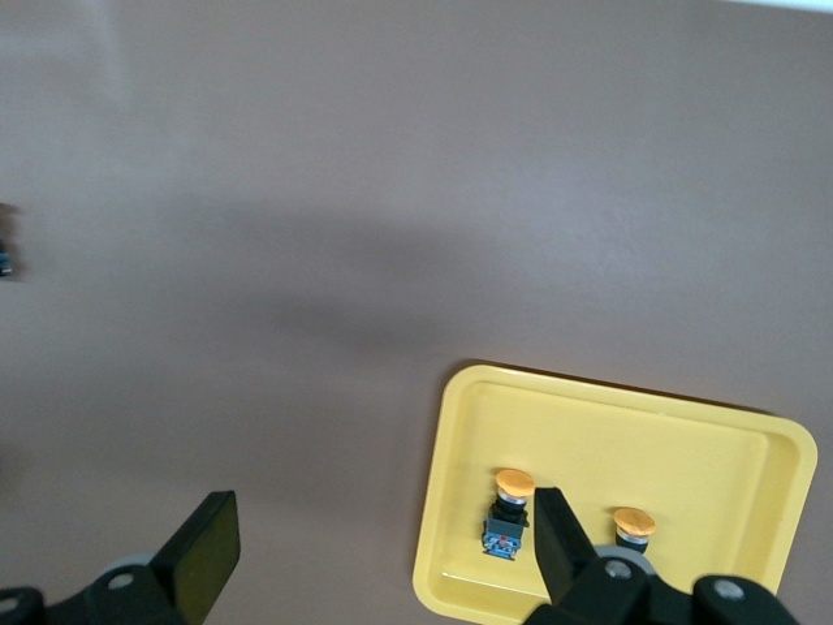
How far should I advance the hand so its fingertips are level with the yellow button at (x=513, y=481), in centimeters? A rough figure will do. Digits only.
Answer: 30
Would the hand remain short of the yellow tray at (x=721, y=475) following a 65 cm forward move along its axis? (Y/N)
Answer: N.
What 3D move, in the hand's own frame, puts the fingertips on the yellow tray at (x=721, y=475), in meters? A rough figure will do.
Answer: 0.30 to the right, 0.13 down and 0.30 forward
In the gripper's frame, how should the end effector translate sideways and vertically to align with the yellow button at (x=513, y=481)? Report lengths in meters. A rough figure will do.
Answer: 0.10 to the right and 0.13 down
